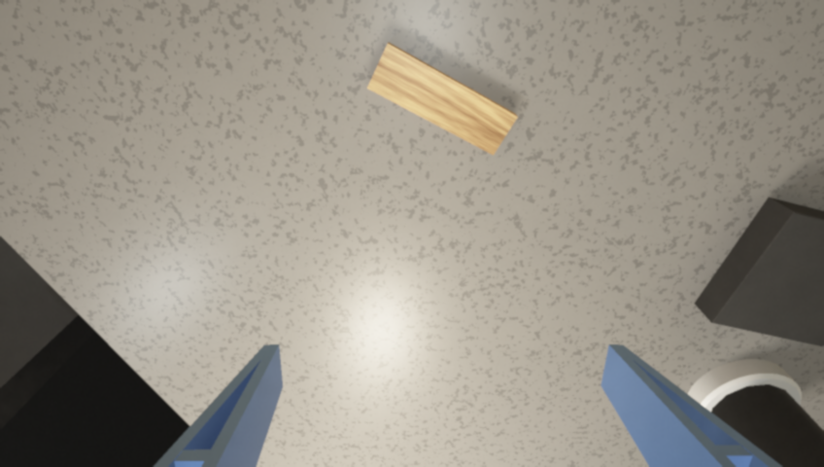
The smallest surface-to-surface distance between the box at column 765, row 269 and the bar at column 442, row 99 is 8 inches.
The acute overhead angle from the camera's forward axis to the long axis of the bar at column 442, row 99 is 64°.
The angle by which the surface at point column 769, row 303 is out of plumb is 90°.
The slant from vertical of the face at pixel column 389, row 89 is 90°.
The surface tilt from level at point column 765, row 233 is 90°.
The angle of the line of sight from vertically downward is 29°.
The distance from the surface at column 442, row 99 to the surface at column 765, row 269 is 10 inches.
